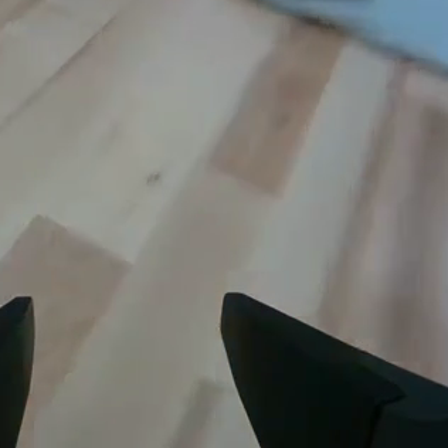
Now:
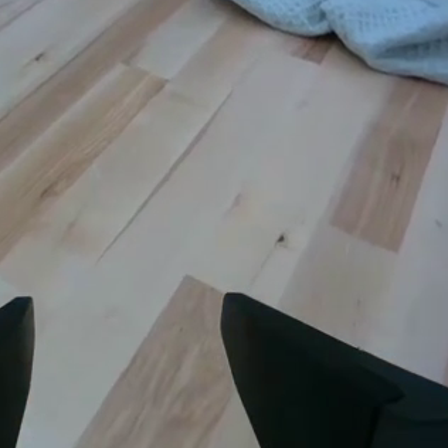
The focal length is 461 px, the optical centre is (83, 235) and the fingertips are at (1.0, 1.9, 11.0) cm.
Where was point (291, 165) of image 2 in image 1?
[173, 98]
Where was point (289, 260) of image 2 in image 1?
[160, 201]
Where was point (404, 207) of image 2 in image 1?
[287, 151]
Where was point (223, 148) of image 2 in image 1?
[101, 72]
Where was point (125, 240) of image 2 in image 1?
out of view
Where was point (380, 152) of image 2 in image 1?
[268, 93]
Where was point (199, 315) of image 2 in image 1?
[47, 258]
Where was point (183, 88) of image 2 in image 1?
[66, 1]
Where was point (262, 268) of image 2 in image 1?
[131, 210]
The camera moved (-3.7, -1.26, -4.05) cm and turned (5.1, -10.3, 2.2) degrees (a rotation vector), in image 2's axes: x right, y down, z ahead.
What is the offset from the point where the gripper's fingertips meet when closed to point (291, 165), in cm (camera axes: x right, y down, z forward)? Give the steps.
Match in image 1: (173, 98)
Lens distortion: small
With the camera's turn undone = (173, 98) rotated by (-5.1, 10.3, -2.2) degrees = (255, 131)
Parallax in x = 255 - 291 = -36 px
Pixels from centre = 255 - 83 = 172 px
Depth = (focal length * move right - pixels from centre * move ahead) / parallax = (461 * (-3.7) - 172 * (-4.05)) / (-36) = (-1705.7 - (-696.6)) / (-36) = -1009.1 / (-36) = 28.0 cm
Right of the camera = (x - centre x) * depth / focal length = (291 - 83) * 28.0 / 461 = 12.6 cm
Down from the camera = (y - centre y) * depth / focal length = (165 - 235) * 28.0 / 461 = -4.3 cm
From the fingertips = (right, down, depth) - fingertips = (12.6, -4.3, 28.0) - (1.0, 1.9, 11.0) = (11.6, -6.2, 17.0) cm
Between the fingers? no
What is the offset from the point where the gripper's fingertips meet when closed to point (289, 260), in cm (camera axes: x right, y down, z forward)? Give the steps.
Match in image 1: (160, 201)
Lens distortion: small
With the camera's turn undone = (160, 201) rotated by (-5.1, 10.3, -2.2) degrees = (248, 237)
Parallax in x = 248 - 289 = -41 px
Pixels from centre = 248 - 83 = 165 px
Depth = (focal length * move right - pixels from centre * move ahead) / parallax = (461 * (-3.7) - 165 * (-4.05)) / (-41) = (-1705.7 - (-668.25)) / (-41) = -1037.45 / (-41) = 25.3 cm
Right of the camera ≈ 11.5 cm
Down from the camera ≈ 1.4 cm
From the fingertips = (right, down, depth) - fingertips = (11.5, 1.4, 25.3) - (1.0, 1.9, 11.0) = (10.5, -0.5, 14.3) cm
Between the fingers? no
